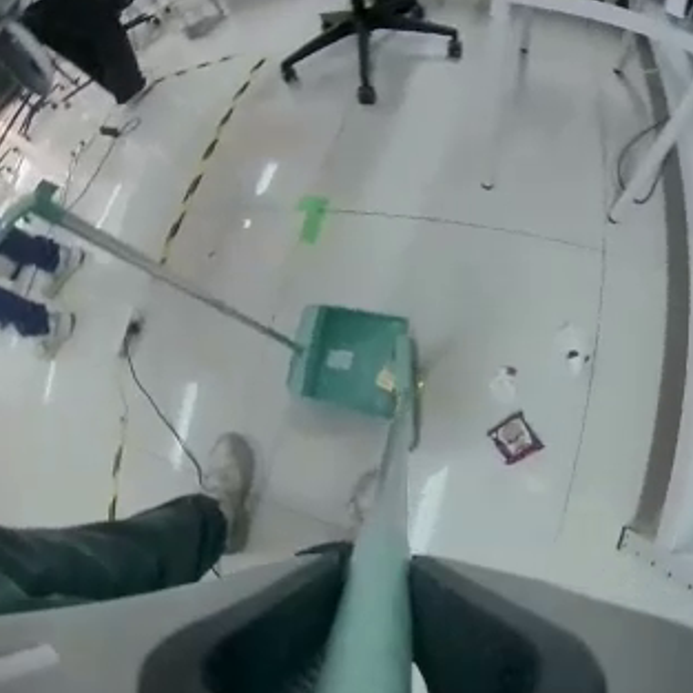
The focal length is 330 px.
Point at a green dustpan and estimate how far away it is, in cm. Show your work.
Location: (348, 359)
Opposite edges: (340, 405), (356, 309)
Apparent size = √((356 - 340)² + (405 - 309)²) = 97 px
Physical size ≈ 23.6 cm
Distance from the camera = focal length · physical size / apparent size = 330 · 23.6 / 97 = 80.3 cm
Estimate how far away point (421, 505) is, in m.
0.744
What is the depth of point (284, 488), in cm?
81.8
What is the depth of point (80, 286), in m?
1.114
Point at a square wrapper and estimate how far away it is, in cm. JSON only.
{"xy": [512, 435], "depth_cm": 70.3}
